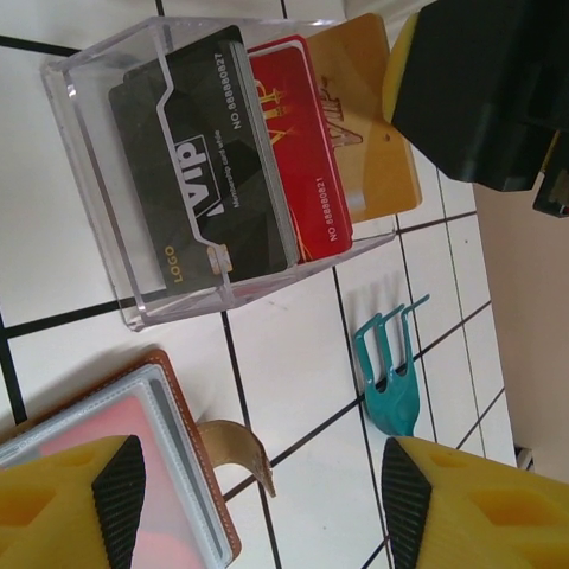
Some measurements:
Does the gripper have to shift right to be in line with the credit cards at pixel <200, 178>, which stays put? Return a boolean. False
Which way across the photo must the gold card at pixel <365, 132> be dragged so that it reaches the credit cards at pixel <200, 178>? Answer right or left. Left
